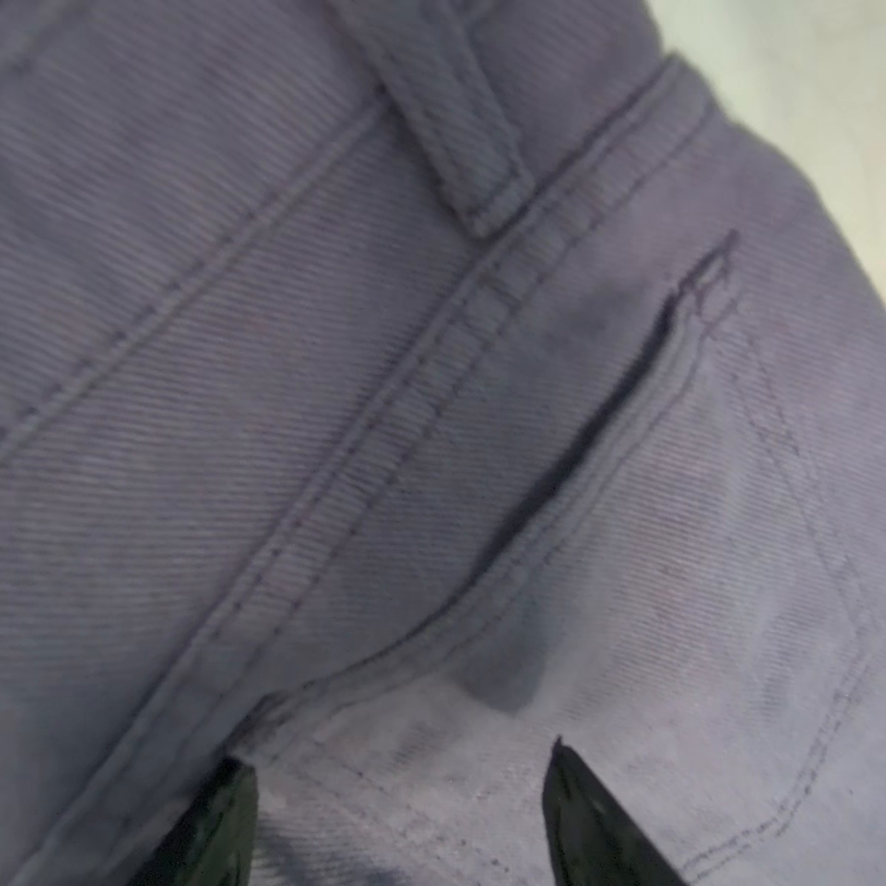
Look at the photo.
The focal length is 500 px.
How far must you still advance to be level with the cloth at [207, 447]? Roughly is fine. ~1 centimetre
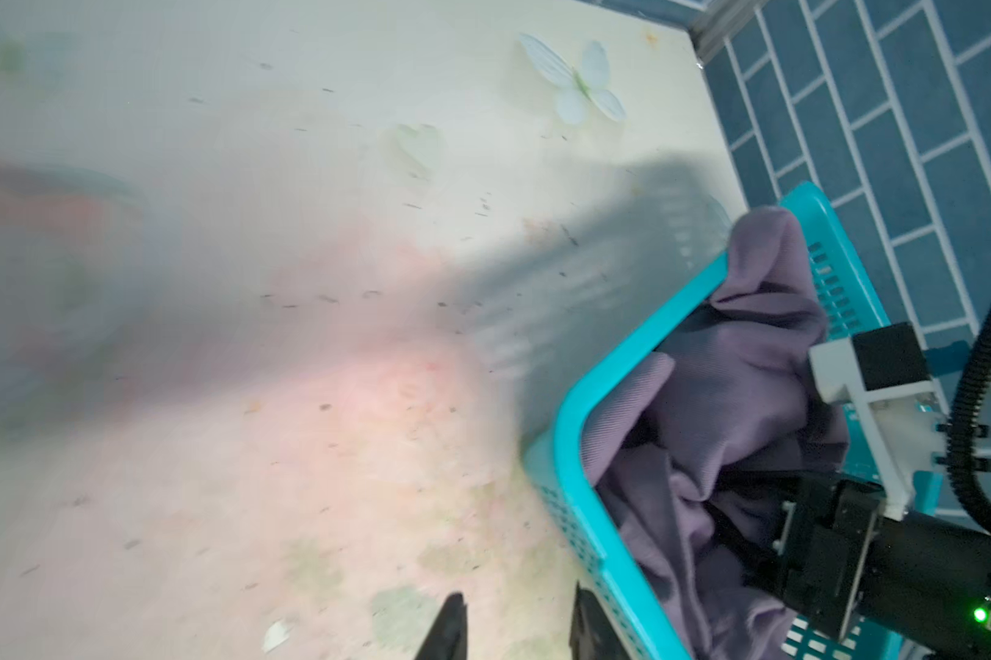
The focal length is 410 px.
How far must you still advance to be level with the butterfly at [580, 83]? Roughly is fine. ~37 centimetres
